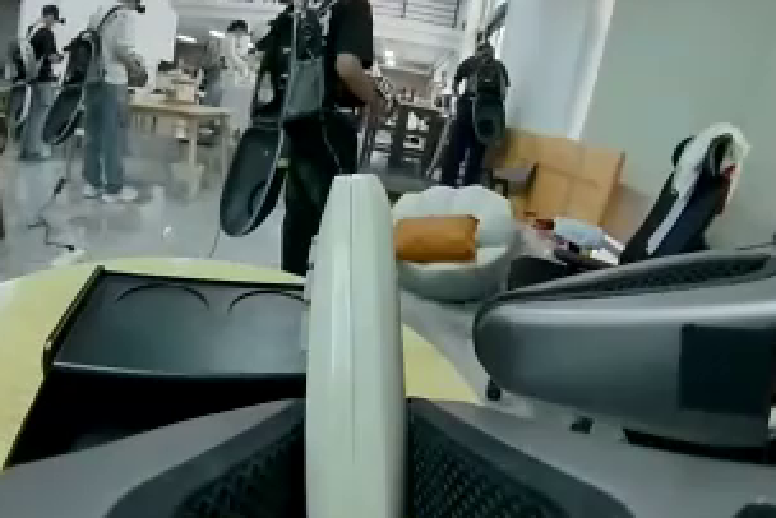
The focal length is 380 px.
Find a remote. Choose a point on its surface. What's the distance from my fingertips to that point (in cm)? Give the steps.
Where the fingertips would meet: pixel (385, 393), depth ≈ 11.0 cm
Remote: pixel (356, 384), depth ≈ 7.9 cm
Forward = object depth - fingertip depth = 7.9 - 11.0 = -3.1 cm
Right of the fingertips ≈ -0.9 cm
Down from the fingertips ≈ -1.7 cm
Total distance = sqrt(forward^2 + right^2 + down^2) = sqrt((-3.1)^2 + (-0.9)^2 + (-1.7)^2) = 3.6 cm
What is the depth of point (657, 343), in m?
0.07
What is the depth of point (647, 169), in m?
1.93
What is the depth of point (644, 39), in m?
2.06
